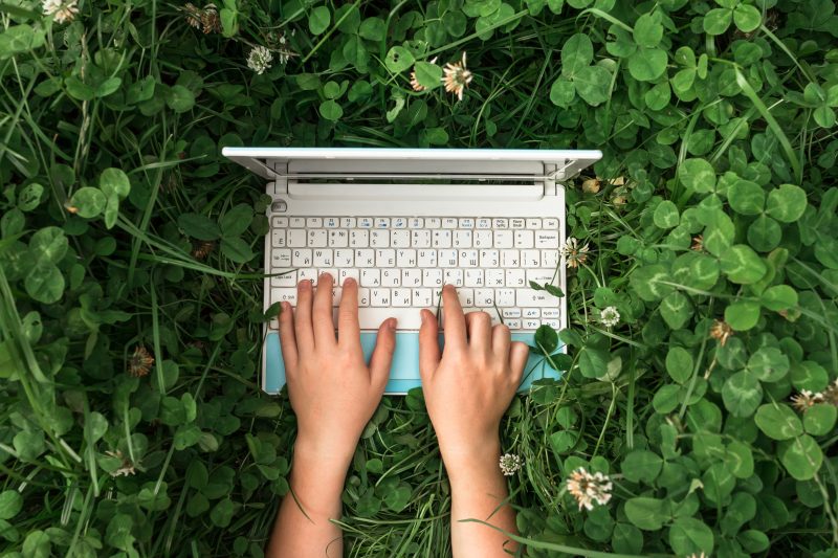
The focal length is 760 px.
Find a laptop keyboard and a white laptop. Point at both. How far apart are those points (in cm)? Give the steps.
Laptop keyboard: at (423, 265), depth ≈ 66.1 cm
White laptop: at (417, 239), depth ≈ 65.9 cm
Difference across the image ≈ 2.3 cm
Depth difference = 66.1 - 65.9 = 0.2 cm
Total distance = √(difference across the image² + depth difference²) = √(2.3² + 0.2²) = 2.3 cm
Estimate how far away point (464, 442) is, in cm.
65.6
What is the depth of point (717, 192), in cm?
57.9
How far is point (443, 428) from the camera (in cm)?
66.3
